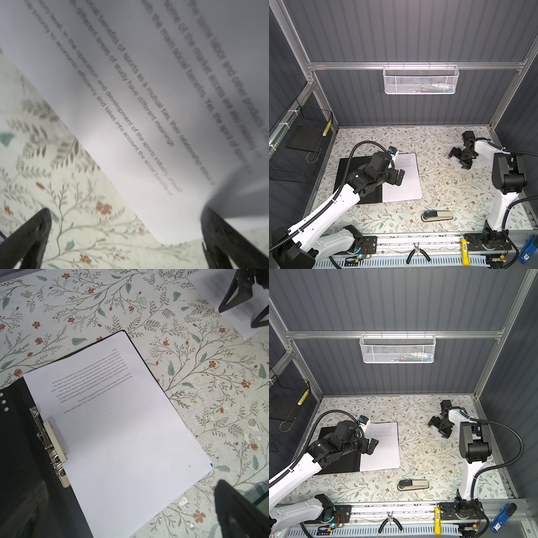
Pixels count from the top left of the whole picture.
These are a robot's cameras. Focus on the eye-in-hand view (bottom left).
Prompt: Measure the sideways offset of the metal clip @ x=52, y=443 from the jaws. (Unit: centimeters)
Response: left 11.9 centimetres

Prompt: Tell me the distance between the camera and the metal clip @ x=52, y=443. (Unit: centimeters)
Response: 26.8 centimetres

